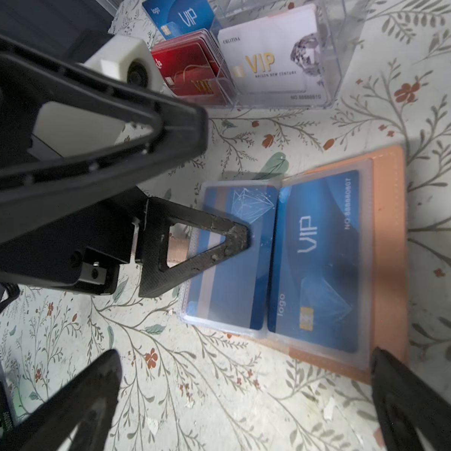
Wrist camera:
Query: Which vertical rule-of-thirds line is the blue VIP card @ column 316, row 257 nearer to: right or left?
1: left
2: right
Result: 2: right
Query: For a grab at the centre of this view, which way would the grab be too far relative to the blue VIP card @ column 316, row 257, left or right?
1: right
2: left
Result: 2: left
